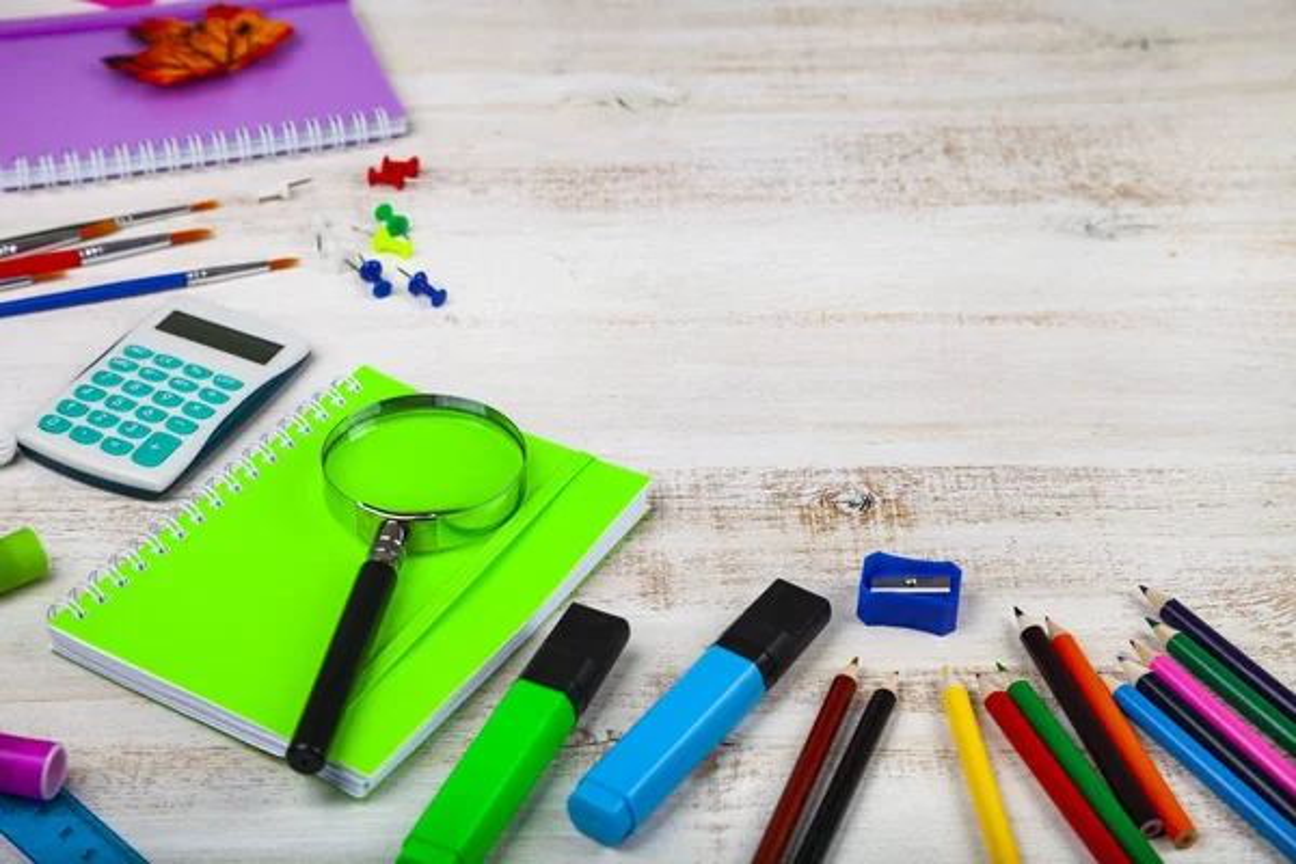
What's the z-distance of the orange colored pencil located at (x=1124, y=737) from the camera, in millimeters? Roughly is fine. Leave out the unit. 690
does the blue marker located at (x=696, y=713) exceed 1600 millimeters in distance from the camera No
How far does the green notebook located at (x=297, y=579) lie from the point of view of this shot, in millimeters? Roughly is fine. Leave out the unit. 733
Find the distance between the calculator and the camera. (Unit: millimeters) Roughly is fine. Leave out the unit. 803
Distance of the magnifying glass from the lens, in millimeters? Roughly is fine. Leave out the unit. 736
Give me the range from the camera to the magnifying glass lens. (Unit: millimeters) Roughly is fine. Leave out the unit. 759
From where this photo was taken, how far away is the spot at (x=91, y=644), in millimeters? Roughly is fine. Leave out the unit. 712
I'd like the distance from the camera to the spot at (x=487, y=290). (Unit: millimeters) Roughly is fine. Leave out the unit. 892
